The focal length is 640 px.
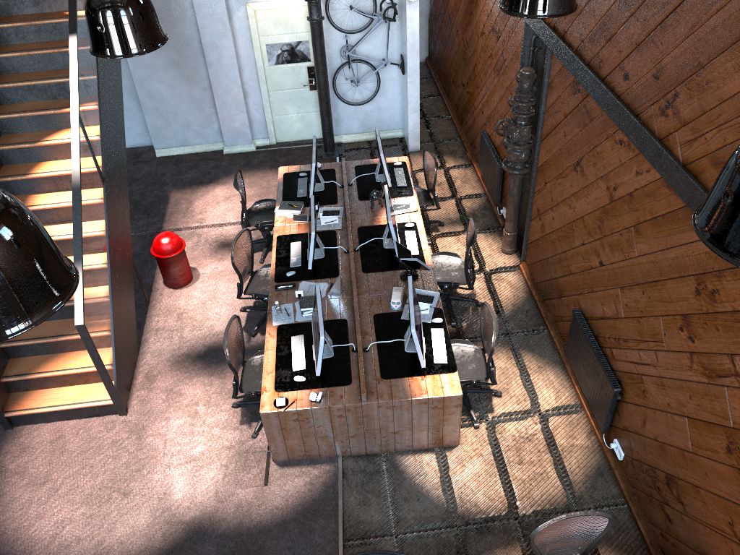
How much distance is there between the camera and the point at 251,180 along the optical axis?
978 centimetres

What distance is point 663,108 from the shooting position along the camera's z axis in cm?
426

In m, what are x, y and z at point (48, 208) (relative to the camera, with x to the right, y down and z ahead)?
(-3.32, -0.71, 6.61)

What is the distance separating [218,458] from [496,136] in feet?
17.4

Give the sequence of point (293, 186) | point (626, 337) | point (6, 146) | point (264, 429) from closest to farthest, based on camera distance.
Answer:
point (626, 337) < point (264, 429) < point (6, 146) < point (293, 186)

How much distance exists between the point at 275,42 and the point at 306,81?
755 millimetres

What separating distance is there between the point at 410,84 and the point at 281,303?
14.9ft

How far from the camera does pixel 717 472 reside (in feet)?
13.4

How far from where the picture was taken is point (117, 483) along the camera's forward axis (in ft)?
19.2

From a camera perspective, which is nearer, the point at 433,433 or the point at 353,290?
the point at 433,433

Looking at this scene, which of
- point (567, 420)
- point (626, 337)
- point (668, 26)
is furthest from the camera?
point (567, 420)

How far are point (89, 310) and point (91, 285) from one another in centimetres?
25

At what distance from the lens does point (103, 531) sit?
5498 mm

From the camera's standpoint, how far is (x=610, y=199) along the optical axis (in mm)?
5229

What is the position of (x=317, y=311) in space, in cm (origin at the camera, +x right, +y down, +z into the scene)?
(-46, 30, 561)

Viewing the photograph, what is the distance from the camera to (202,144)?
34.5 feet

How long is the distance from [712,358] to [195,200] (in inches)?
290

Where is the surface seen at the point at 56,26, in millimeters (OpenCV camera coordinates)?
(-3415, -2731, 6969)

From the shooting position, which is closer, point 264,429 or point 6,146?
point 264,429

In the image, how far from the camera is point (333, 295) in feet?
21.5

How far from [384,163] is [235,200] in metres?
2.73

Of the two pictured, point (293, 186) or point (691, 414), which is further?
point (293, 186)

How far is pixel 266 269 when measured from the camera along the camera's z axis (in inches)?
289
